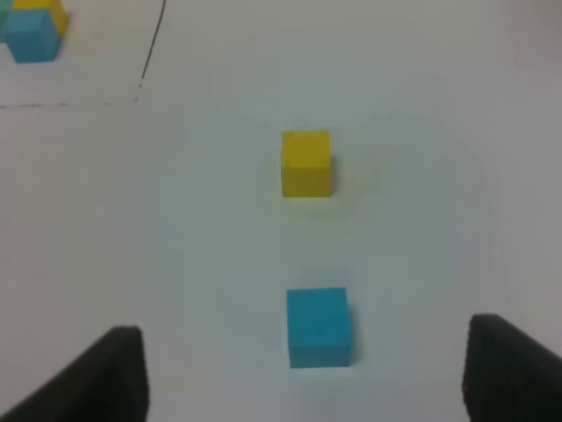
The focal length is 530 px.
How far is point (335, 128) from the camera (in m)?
0.506
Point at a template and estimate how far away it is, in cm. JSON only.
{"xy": [30, 30], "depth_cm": 55.6}
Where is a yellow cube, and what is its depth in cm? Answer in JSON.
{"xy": [306, 163], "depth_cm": 42.6}
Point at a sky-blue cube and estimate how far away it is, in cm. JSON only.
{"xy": [317, 328], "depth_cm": 34.1}
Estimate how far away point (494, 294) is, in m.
0.391
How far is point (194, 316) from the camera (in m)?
0.390
